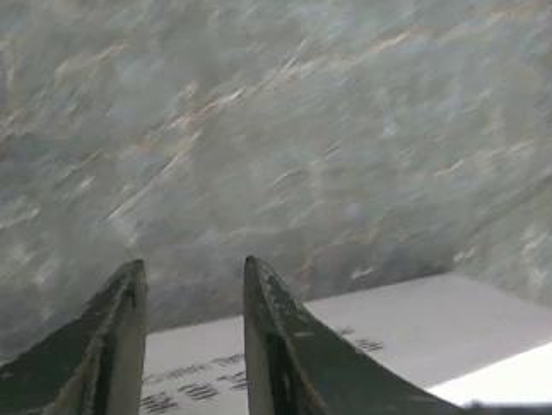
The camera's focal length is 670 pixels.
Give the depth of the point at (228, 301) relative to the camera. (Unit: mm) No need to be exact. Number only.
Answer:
214
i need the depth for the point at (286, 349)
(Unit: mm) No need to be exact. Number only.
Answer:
95
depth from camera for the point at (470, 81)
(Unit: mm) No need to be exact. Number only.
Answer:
264
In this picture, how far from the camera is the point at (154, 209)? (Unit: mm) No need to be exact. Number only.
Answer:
188
